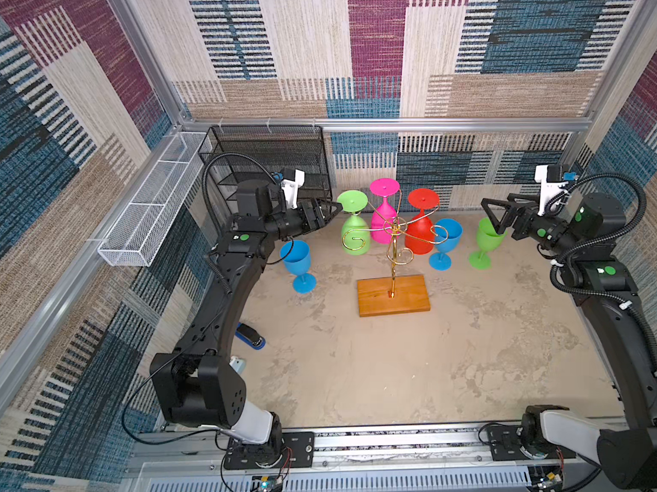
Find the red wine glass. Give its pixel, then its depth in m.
(419, 233), 0.840 m
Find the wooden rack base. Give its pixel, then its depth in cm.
(386, 295), 98.9 cm
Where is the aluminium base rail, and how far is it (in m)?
(403, 459), 0.738 m
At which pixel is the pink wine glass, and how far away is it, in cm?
(385, 223), 76.8 cm
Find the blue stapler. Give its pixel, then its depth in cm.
(252, 338), 87.5 cm
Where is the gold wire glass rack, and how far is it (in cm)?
(352, 238), 84.1 cm
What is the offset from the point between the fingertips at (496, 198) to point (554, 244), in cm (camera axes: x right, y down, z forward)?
7.3, 9.8, -9.1
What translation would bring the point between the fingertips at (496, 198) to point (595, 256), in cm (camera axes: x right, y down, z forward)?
10.6, 11.8, -15.1
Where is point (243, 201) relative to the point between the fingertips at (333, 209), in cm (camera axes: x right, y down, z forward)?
-14.0, 0.4, -17.7
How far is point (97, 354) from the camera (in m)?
0.665
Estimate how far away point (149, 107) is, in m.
0.836
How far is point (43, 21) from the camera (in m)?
0.562
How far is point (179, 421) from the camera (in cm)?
44.8
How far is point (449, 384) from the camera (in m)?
0.840
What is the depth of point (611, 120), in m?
0.894
